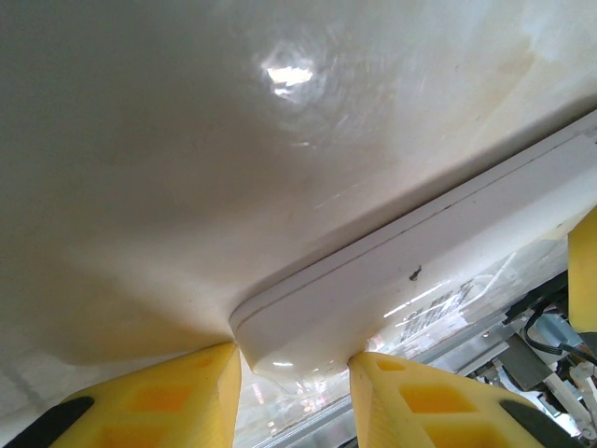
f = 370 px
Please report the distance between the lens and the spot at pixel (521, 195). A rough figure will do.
about 0.08 metres
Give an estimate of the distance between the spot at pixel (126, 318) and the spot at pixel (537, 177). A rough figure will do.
about 0.09 metres
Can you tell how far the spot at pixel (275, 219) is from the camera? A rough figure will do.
about 0.06 metres
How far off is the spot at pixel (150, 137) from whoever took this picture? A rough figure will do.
about 0.04 metres
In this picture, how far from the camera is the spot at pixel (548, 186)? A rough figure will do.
about 0.08 metres
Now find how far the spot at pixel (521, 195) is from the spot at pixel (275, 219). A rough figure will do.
about 0.06 metres
